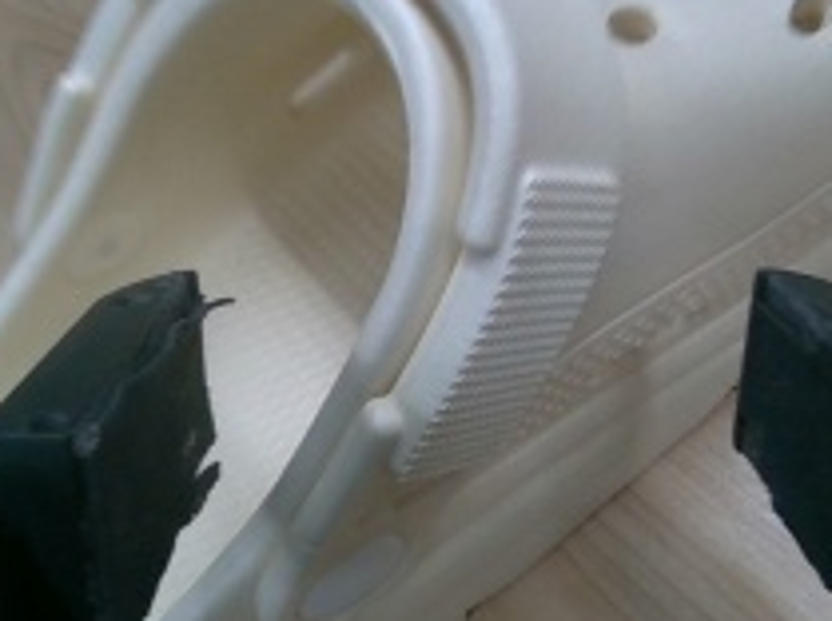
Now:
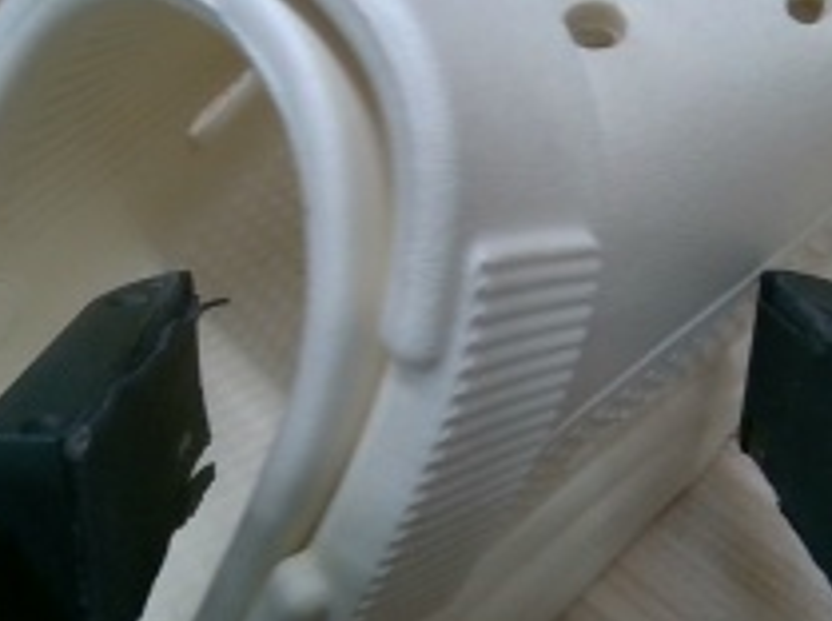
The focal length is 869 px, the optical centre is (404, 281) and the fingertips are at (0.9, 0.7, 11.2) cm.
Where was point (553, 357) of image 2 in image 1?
[579, 264]
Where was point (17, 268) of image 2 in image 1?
[147, 202]
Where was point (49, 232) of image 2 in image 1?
[171, 175]
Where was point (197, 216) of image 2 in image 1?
[289, 173]
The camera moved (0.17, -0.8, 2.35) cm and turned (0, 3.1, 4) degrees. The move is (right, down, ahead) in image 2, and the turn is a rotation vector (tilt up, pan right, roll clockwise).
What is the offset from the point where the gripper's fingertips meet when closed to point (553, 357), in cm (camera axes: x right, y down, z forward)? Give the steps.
In image 1: (579, 264)
Lens distortion: small
With the camera's turn undone = (579, 264) rotated by (0, -3.1, -4) degrees = (529, 254)
Shift in y = 254 - 357 = -103 px
Pixels from centre = 254 - 281 = -27 px
Depth = (focal length * move down - pixels from centre * move ahead) / shift = (869 * (-0.8) - (-27) * 2.35) / (-103) = (-695.2 - (-63.45)) / (-103) = -631.75 / (-103) = 6.1 cm
Right of the camera = (x - centre x) * depth / focal length = (553 - 404) * 6.1 / 869 = 1.0 cm
Down from the camera = (y - centre y) * depth / focal length = (357 - 281) * 6.1 / 869 = 0.5 cm
From the fingertips = (right, down, depth) - fingertips = (1.0, 0.5, 6.1) - (0.9, 0.7, 11.2) = (0.1, -0.2, -5.1) cm
If I closed now, would that point be between the fingertips? maybe
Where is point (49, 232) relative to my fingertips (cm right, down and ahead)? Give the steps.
In image 1: (171, 175)
Lens distortion: small
With the camera's turn undone = (171, 175) rotated by (0, -3.1, -4) degrees = (113, 192)
Shift in x = 113 - 49 = 64 px
Pixels from centre = 113 - 404 = -291 px
Depth = (focal length * move right - pixels from centre * move ahead) / shift = (869 * 0.17 - (-291) * 2.35) / 64 = (147.73 - (-683.85)) / 64 = 831.58 / 64 = 13.0 cm
Right of the camera = (x - centre x) * depth / focal length = (49 - 404) * 13.0 / 869 = -5.3 cm
Down from the camera = (y - centre y) * depth / focal length = (232 - 281) * 13.0 / 869 = -0.7 cm
From the fingertips = (right, down, depth) - fingertips = (-5.3, -0.7, 13.0) - (0.9, 0.7, 11.2) = (-6.2, -1.4, 1.8) cm
If I closed now, would that point be between the fingertips? no
